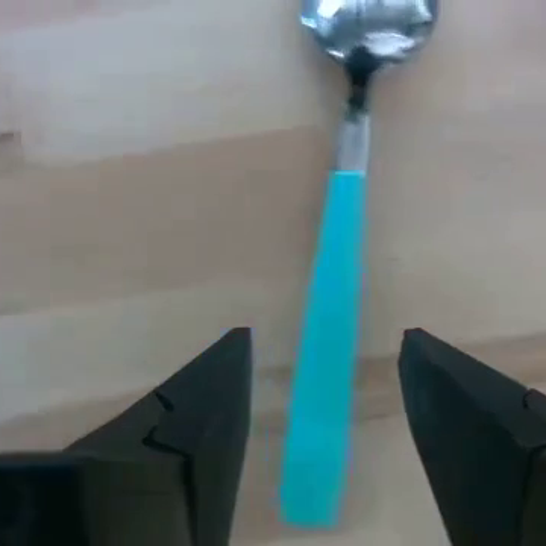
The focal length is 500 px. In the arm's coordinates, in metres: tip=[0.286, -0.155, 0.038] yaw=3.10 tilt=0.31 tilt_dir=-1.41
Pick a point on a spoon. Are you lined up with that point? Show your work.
Spoon: at (329, 288)
Spot straight below the gripper: (334, 325)
Error right in the picture ≈ -0.001 m
Error up in the picture ≈ 0.011 m
Picture right, in the arm's axes = (cos(yaw), sin(yaw)) = (cos(3.10), sin(3.10)) = (-0.999, 0.042)
Picture up, in the arm's axes = (-sin(yaw), cos(yaw)) = (-0.042, -0.999)
Move = error right × picture right + error up × picture up = -0.001 × (-0.999, 0.042) + 0.011 × (-0.042, -0.999) = (0.001, -0.011) m
Target = tip + move = (0.286, -0.155) + (0.001, -0.011) = (0.287, -0.166) m
Distance to move = √(0.001² + (-0.011)²) = 0.011 m
Lined up (within 0.02 m)? 0.011 < 0.02, so yes
